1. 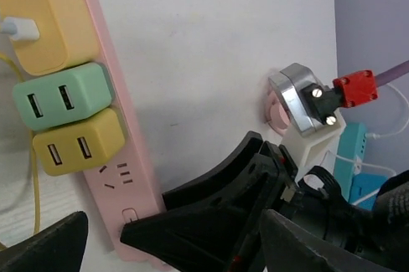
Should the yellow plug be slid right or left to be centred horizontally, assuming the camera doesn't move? right
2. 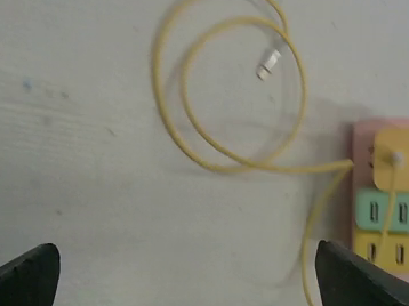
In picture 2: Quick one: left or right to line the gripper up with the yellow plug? right
